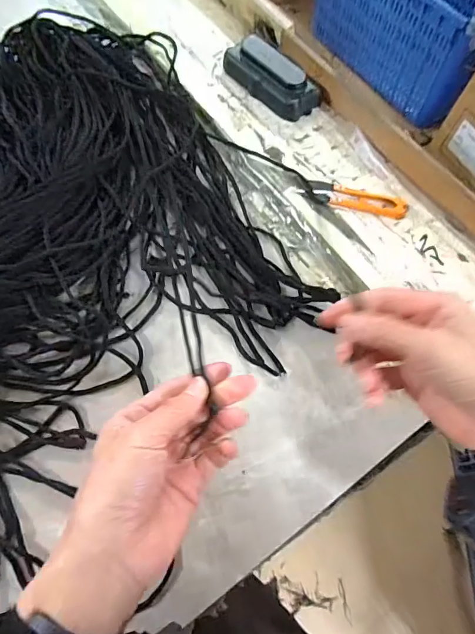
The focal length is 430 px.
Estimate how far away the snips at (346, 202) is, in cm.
39.3
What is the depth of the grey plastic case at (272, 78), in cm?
43.9
